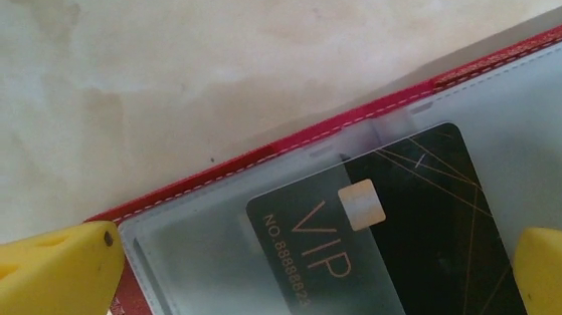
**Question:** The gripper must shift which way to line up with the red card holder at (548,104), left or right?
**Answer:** The answer is right.

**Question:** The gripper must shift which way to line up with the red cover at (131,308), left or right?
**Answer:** The answer is left.

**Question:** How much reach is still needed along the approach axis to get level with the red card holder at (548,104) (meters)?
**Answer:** The red card holder at (548,104) is 0.017 meters ahead.

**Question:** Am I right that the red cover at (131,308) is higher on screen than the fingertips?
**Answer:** No.

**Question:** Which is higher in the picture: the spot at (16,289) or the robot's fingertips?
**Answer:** In the picture, the robot's fingertips appear higher than the spot at (16,289).

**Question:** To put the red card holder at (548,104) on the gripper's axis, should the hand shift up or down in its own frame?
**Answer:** In the gripper's frame, the vertical direction toward the red card holder at (548,104) is up.

